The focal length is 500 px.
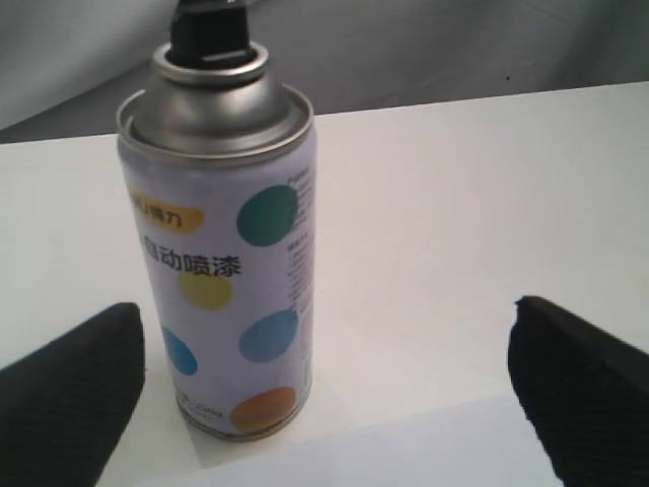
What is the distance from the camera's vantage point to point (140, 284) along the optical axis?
0.270m

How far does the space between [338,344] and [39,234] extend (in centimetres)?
19.2

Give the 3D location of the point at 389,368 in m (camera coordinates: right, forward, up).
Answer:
(0.031, 0.234, -0.069)

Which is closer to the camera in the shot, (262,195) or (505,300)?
(262,195)

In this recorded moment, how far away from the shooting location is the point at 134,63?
57.3cm

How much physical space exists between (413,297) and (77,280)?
0.594ft

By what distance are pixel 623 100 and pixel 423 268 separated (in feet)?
1.126

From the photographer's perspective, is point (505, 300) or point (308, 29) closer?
point (505, 300)

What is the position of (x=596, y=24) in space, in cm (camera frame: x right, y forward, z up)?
(42.5, 78.2, 30.4)

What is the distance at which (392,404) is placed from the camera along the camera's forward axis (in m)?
0.218

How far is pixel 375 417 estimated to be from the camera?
0.694 feet

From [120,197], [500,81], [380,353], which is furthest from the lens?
[500,81]

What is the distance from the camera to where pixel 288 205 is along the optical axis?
5.72 inches

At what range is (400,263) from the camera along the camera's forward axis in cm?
29.3

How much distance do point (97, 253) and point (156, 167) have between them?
18.0cm

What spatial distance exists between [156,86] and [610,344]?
0.399 ft

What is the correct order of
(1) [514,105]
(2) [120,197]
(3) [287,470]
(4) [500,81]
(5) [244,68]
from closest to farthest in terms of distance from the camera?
(5) [244,68], (3) [287,470], (2) [120,197], (1) [514,105], (4) [500,81]

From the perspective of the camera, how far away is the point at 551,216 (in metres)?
0.337

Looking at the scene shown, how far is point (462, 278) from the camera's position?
0.285 meters

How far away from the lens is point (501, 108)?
0.466m

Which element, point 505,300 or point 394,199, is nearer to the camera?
point 505,300

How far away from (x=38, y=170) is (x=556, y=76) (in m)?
0.769

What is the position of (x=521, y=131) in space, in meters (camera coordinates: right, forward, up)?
(0.171, 0.432, 0.077)
